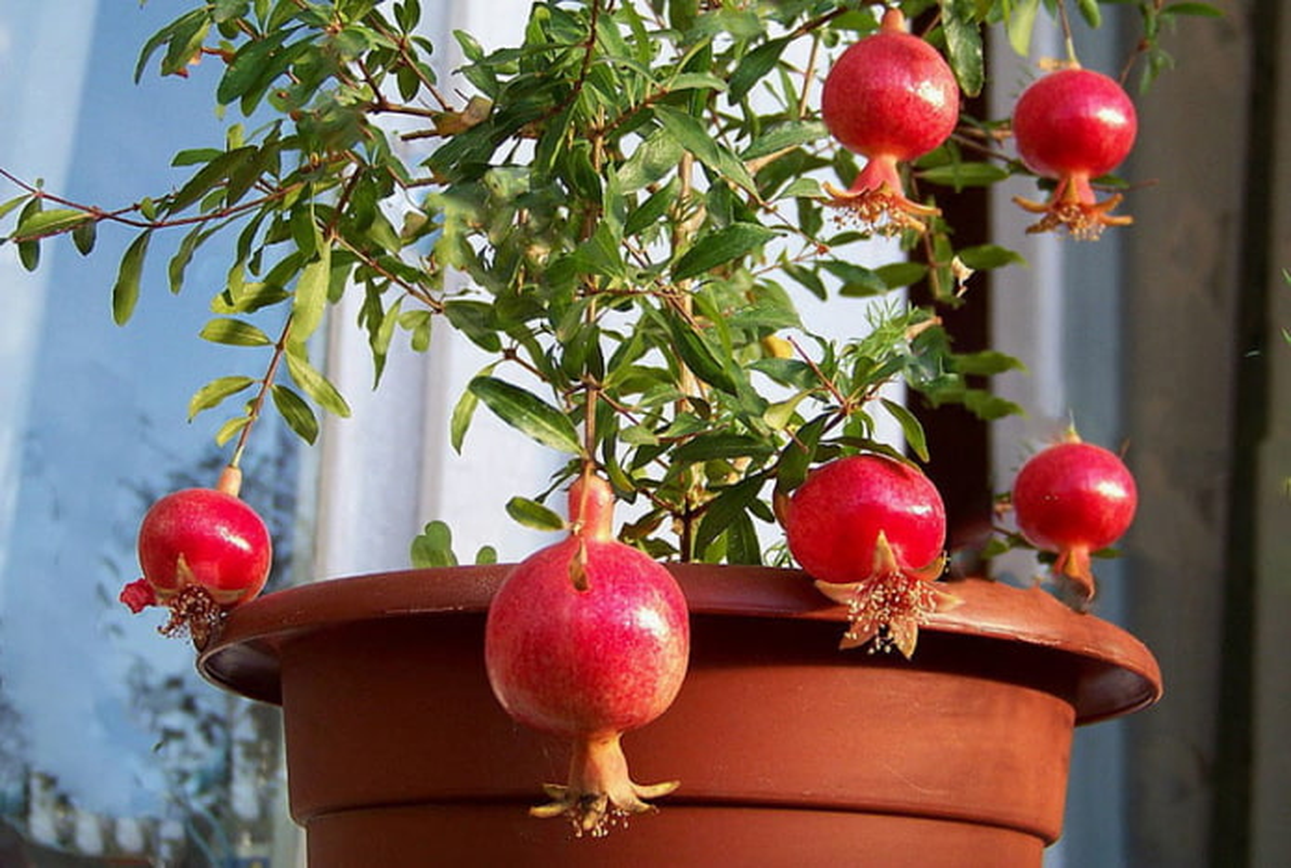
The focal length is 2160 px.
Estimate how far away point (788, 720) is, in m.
0.574
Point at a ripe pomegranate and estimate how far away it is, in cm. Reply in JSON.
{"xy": [589, 657], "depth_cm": 49.5}
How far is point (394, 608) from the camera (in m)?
0.571
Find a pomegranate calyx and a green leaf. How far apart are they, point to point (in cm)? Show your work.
Pomegranate calyx: pixel (599, 789), depth ~ 50.9 cm
Green leaf: pixel (528, 413), depth ~ 56.6 cm
Offset across the image ~ 9.1 cm
Depth offset = 56.6 - 50.9 = 5.7 cm
Total distance = sqrt(offset across the image**2 + depth offset**2) = sqrt(9.1**2 + 5.7**2) = 10.7 cm
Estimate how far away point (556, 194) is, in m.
0.621
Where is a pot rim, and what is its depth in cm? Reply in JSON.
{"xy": [710, 593], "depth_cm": 55.3}
